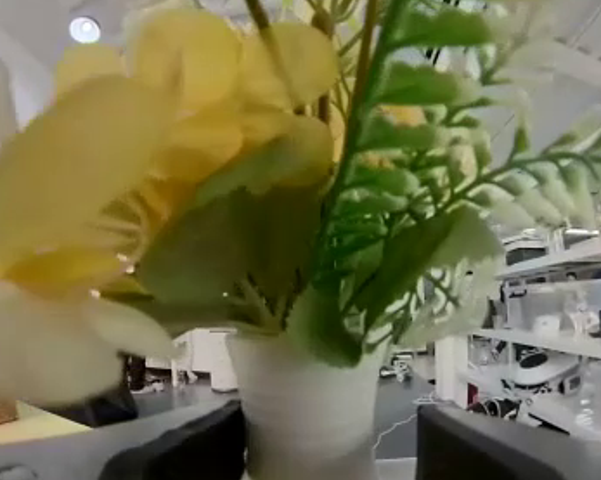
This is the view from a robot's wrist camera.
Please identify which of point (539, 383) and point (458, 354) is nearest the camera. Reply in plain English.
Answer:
Point (539, 383) is nearer.
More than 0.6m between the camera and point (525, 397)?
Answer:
yes
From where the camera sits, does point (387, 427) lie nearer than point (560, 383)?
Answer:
no
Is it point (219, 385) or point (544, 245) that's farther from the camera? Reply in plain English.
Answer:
Point (219, 385) is farther.
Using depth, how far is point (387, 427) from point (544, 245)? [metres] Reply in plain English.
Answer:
The distance is about 1.698m.
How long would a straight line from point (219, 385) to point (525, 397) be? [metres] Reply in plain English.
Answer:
roughly 2.923m
